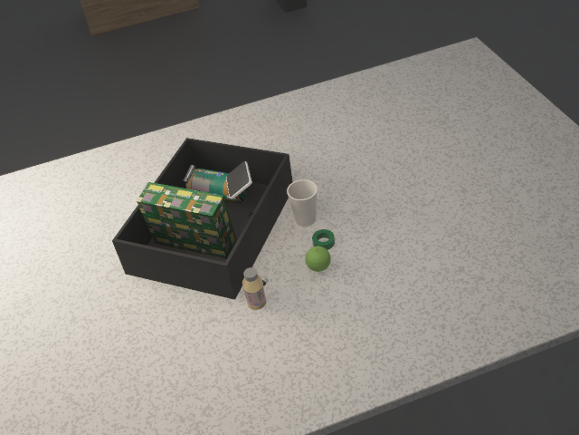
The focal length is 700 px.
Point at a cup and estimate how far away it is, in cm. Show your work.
Position in the image: (303, 207)
Edge pixels: (302, 179), (302, 226)
Apparent span = 226 - 179 = 47 px
Real span ≈ 11.7 cm
Distance = focal length × real span / apparent span = 700 × 11.7 / 47 = 174.3 cm
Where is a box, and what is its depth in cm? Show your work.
Position in the image: (187, 219)
Edge pixels: (140, 209), (232, 229)
Apparent span = √((232 - 140)² + (229 - 209)²) = 94 px
Real span ≈ 22.7 cm
Distance = focal length × real span / apparent span = 700 × 22.7 / 94 = 169.0 cm
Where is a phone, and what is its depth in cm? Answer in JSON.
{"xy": [238, 179], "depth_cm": 176.1}
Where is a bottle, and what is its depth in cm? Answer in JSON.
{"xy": [253, 289], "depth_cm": 156.3}
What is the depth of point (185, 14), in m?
4.385
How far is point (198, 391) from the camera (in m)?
1.474
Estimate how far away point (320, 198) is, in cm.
186.1
